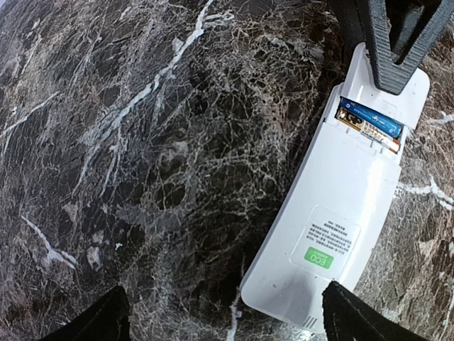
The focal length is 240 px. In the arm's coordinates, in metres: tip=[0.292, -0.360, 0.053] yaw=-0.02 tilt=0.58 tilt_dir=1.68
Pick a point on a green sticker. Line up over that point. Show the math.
Green sticker: pixel (314, 256)
Where the gripper would land: (232, 276)
Error right in the image ≈ 0.042 m
Error up in the image ≈ 0.014 m
Image right, in the arm's axes = (cos(yaw), sin(yaw)) = (cos(-0.02), sin(-0.02)) = (1.000, -0.020)
Image up, in the arm's axes = (-sin(yaw), cos(yaw)) = (0.020, 1.000)
Move = error right × image right + error up × image up = 0.042 × (1.000, -0.020) + 0.014 × (0.020, 1.000) = (0.042, 0.013) m
Goal = tip + move = (0.292, -0.360) + (0.042, 0.013) = (0.334, -0.347) m
Distance to move = √(0.042² + 0.013²) = 0.044 m
Already lined up (within 0.02 m)? 0.044 ≥ 0.02, so no
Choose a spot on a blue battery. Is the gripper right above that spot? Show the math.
Blue battery: pixel (386, 124)
Where the gripper would land: (232, 276)
Error right in the image ≈ 0.094 m
Error up in the image ≈ 0.083 m
Image right, in the arm's axes = (cos(yaw), sin(yaw)) = (cos(-0.02), sin(-0.02)) = (1.000, -0.020)
Image up, in the arm's axes = (-sin(yaw), cos(yaw)) = (0.020, 1.000)
Move = error right × image right + error up × image up = 0.094 × (1.000, -0.020) + 0.083 × (0.020, 1.000) = (0.096, 0.081) m
Goal = tip + move = (0.292, -0.360) + (0.096, 0.081) = (0.388, -0.279) m
Distance to move = √(0.096² + 0.081²) = 0.126 m
Lined up (within 0.02 m)? 0.126 ≥ 0.02, so no
